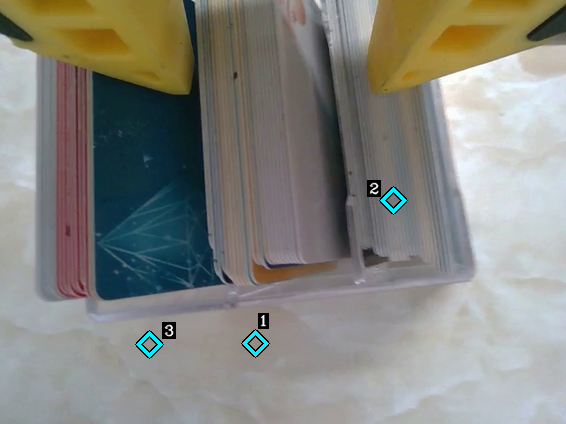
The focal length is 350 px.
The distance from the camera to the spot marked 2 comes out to 0.086 meters.
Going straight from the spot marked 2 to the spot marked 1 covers 0.087 meters.
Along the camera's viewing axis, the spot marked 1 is 0.139 meters out.
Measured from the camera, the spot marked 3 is 0.141 meters away.
